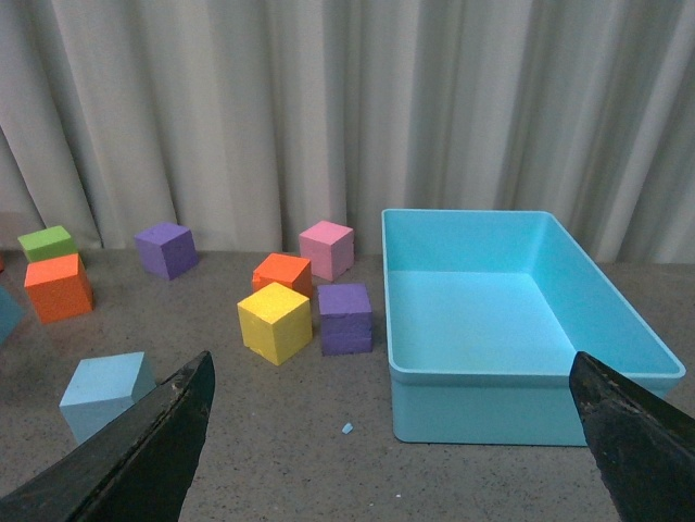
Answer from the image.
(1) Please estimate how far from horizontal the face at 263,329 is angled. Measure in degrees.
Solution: 89°.
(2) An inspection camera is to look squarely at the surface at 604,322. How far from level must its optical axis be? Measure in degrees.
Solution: 2°.
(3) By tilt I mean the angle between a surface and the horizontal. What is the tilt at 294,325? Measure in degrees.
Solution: 89°.
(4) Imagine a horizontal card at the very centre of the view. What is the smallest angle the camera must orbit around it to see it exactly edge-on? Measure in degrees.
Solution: 29°.
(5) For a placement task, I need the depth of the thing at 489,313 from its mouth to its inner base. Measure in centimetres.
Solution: 9.8 centimeters.
